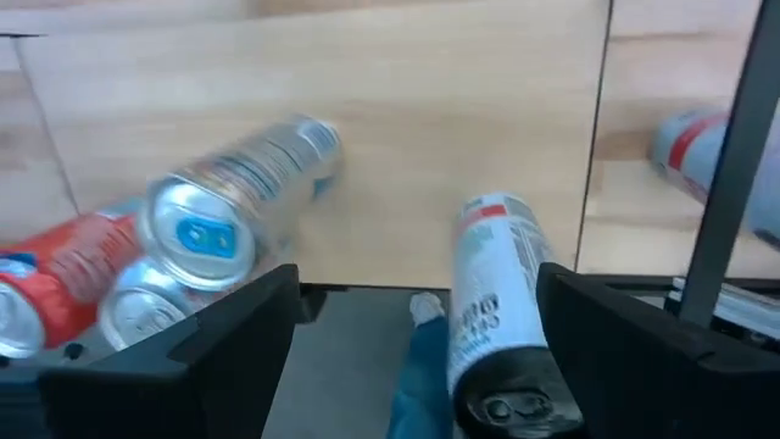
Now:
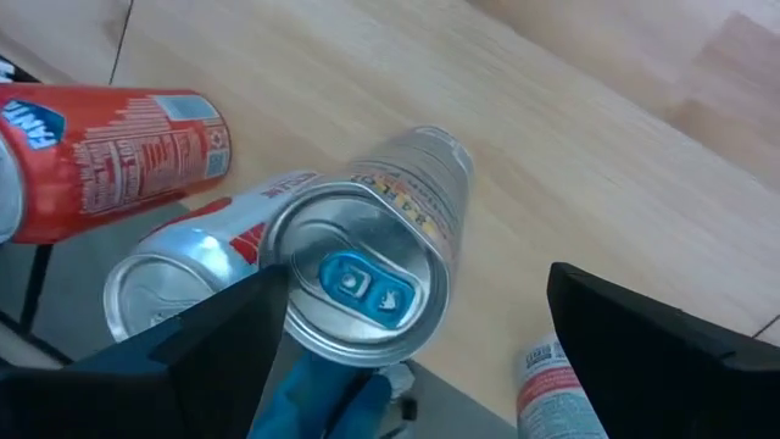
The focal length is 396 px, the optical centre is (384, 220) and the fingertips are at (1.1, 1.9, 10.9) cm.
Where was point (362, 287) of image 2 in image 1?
[204, 238]
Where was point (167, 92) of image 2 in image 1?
[104, 204]
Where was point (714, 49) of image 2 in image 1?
out of view
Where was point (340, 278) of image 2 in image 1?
[191, 237]
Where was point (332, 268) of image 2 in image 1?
[184, 233]
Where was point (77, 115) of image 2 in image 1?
[42, 247]
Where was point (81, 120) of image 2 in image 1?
[46, 249]
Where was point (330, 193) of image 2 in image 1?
[160, 185]
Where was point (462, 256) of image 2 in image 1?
[351, 184]
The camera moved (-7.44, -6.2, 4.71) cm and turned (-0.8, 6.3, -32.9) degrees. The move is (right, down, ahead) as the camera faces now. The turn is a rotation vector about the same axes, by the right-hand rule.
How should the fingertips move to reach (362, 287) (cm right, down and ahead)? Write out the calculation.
Same point in image 1: (204, 238)
Lens distortion: small
Without the rotation = (204, 238) rotated by (0.8, -6.3, 32.9) degrees = (173, 114)
Parallax in x = 173 - 362 = -189 px
Pixels from centre = 173 - 384 = -211 px
Depth = (focal length * move right - pixels from centre * move ahead) / parallax = (396 * (-7.44) - (-211) * 4.71) / (-189) = (-2946.24 - (-993.81)) / (-189) = -1952.43 / (-189) = 10.3 cm
Right of the camera = (x - centre x) * depth / focal length = (362 - 384) * 10.3 / 396 = -0.6 cm
Down from the camera = (y - centre y) * depth / focal length = (287 - 220) * 10.3 / 396 = 1.7 cm
From the fingertips = (right, down, depth) - fingertips = (-0.6, 1.7, 10.3) - (1.1, 1.9, 10.9) = (-1.7, -0.2, -0.6) cm
If I closed now, would that point be between the fingertips? yes
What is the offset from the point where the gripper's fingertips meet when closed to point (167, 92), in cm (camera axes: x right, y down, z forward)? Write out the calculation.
Same point in image 1: (104, 204)
Lens distortion: small
Without the rotation = (104, 204) rotated by (0.8, -6.3, 32.9) degrees = (96, 21)
Parallax in x = 96 - 167 = -71 px
Pixels from centre = 96 - 384 = -288 px
Depth = (focal length * move right - pixels from centre * move ahead) / parallax = (396 * (-7.44) - (-288) * 4.71) / (-71) = (-2946.24 - (-1356.48)) / (-71) = -1589.76 / (-71) = 22.4 cm
Right of the camera = (x - centre x) * depth / focal length = (167 - 384) * 22.4 / 396 = -12.3 cm
Down from the camera = (y - centre y) * depth / focal length = (92 - 220) * 22.4 / 396 = -7.2 cm
From the fingertips = (right, down, depth) - fingertips = (-12.3, -7.2, 22.4) - (1.1, 1.9, 10.9) = (-13.4, -9.1, 11.5) cm
If I closed now, would that point be between the fingertips? no
